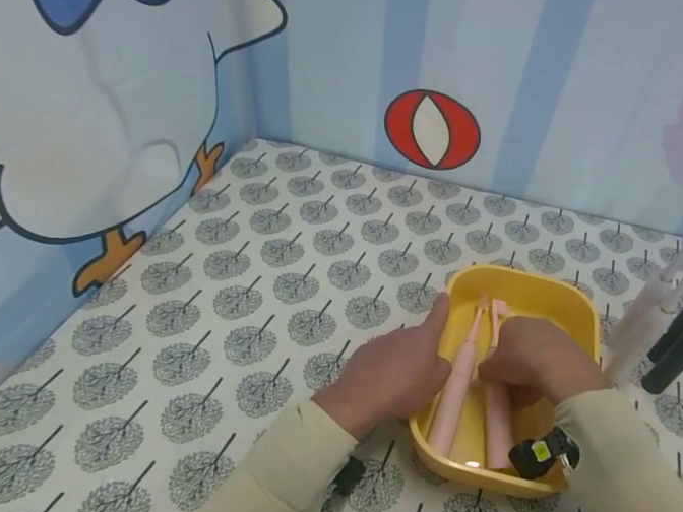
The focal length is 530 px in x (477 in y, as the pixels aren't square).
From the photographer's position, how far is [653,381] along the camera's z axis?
0.524 meters

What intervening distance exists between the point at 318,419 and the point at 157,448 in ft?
0.561

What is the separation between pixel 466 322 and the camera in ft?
1.910

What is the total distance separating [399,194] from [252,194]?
197mm

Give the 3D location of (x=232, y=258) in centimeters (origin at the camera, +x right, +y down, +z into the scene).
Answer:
(-12.3, 0.2, 66.0)

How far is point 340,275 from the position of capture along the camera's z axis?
0.639 m

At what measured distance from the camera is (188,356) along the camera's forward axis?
0.566 m

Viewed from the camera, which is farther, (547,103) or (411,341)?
(547,103)

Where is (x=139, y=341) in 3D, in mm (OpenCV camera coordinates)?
(-190, 90, 578)

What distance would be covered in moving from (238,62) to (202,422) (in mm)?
503

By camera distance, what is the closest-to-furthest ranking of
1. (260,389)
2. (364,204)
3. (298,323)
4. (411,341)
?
(411,341) → (260,389) → (298,323) → (364,204)

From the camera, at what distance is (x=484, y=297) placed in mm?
587

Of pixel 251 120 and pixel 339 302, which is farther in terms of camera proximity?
pixel 251 120

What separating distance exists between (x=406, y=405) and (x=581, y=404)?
0.443 feet

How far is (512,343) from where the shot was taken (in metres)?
0.442

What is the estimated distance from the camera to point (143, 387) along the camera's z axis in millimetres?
544

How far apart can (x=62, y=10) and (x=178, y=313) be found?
319mm

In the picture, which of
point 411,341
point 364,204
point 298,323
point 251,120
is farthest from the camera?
point 251,120

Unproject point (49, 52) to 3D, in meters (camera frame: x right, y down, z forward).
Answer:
(-0.220, -0.175, 0.452)

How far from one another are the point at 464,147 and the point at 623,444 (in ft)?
1.618

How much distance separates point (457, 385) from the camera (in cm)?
51.1

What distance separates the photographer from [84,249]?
586mm
